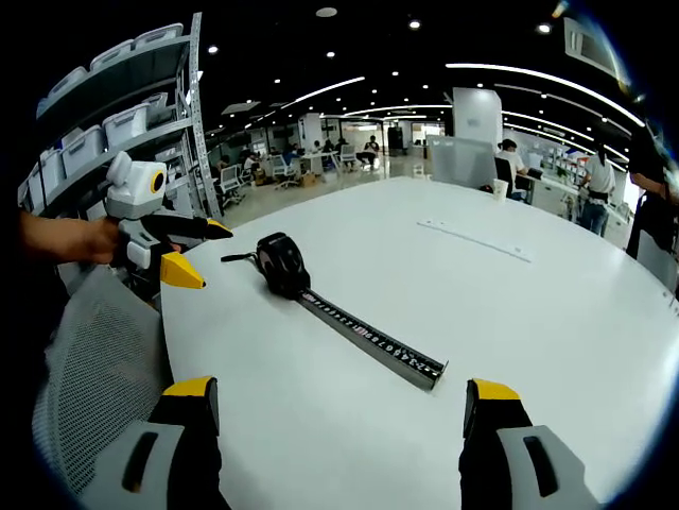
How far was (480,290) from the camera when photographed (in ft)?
0.96

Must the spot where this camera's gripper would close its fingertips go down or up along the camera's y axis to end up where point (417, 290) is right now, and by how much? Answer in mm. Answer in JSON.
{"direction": "up", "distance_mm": 34}

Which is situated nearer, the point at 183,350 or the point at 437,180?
the point at 183,350

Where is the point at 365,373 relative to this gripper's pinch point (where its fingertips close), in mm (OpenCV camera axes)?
(20, 41, 84)

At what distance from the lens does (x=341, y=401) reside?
0.607 feet

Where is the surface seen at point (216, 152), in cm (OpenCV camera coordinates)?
(-316.9, -301.0, 449.1)

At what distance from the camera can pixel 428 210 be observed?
0.60m

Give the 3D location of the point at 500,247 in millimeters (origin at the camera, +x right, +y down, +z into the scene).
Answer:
(343, -52, 397)

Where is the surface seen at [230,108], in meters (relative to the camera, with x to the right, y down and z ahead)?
(-2.585, -3.774, 3.749)

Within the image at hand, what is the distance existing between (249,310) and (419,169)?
544.7 centimetres

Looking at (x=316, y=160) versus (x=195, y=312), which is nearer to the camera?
(x=195, y=312)

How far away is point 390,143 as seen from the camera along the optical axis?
16.162 ft

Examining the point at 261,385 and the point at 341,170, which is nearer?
the point at 261,385

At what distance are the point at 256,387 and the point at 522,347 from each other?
31.0 cm

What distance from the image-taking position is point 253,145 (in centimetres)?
486.2

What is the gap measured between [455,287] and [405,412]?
0.21 m

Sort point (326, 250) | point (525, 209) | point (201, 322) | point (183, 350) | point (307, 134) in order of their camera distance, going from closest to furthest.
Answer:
point (183, 350), point (201, 322), point (326, 250), point (525, 209), point (307, 134)

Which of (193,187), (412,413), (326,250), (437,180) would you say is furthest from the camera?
(193,187)

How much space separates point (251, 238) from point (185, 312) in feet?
0.93

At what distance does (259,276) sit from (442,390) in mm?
335

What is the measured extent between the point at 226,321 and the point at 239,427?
167 millimetres

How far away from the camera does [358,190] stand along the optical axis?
33.76 inches

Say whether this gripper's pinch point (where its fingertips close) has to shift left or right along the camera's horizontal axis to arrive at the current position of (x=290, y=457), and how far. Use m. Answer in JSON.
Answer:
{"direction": "left", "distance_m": 0.047}

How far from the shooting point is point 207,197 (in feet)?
2.94

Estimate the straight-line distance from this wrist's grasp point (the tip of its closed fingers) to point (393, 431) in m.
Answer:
0.09

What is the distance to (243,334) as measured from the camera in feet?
0.88

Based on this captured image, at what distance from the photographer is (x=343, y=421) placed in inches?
6.57
